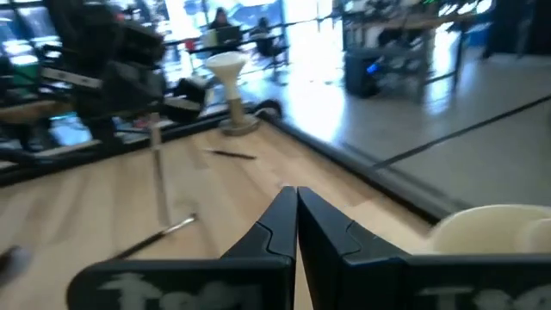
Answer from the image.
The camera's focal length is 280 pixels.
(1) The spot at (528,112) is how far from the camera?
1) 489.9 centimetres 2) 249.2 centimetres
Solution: 2
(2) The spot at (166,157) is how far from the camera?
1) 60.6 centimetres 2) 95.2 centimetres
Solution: 1
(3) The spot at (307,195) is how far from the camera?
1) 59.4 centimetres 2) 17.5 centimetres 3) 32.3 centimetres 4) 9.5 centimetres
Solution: 4
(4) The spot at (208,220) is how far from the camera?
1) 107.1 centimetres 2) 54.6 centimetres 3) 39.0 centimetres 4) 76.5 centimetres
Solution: 3
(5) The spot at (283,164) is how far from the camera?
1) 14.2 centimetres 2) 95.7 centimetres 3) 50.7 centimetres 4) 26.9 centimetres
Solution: 3
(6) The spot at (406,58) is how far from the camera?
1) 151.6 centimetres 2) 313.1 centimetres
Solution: 2
